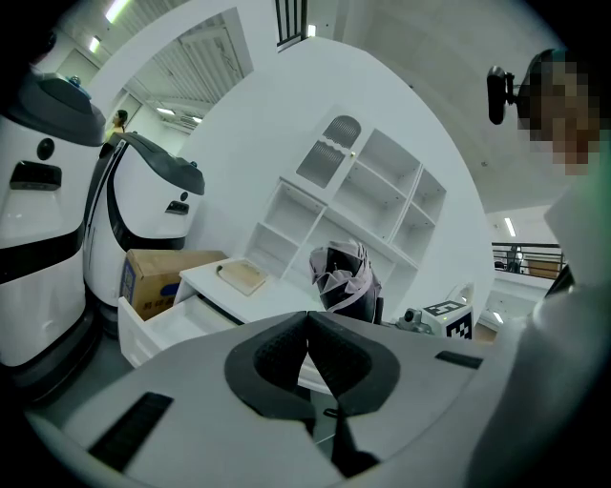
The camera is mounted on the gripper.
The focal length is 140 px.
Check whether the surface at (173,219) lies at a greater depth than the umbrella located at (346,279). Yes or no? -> yes
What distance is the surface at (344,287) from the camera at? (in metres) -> The depth is 0.161 m.
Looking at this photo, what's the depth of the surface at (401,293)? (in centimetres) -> Depth: 83.7 cm.
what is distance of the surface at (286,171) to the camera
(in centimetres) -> Maybe 74.1 cm.
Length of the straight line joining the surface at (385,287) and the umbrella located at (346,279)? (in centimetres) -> Just about 107.0 cm.
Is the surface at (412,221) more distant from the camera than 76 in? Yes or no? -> no
